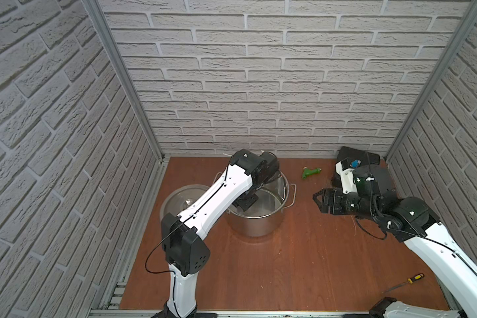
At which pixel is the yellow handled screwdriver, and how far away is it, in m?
(409, 281), 0.845 m
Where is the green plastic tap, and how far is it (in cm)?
(306, 172), 115.5 cm
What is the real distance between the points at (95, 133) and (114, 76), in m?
0.259
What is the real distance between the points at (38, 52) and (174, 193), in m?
0.640
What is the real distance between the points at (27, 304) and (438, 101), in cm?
141.9
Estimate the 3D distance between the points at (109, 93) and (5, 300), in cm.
66.5
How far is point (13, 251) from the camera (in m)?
0.527
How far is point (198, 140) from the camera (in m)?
1.187
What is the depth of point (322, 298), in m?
0.815
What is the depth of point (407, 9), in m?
0.767
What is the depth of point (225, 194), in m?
0.527
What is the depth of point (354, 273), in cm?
87.2
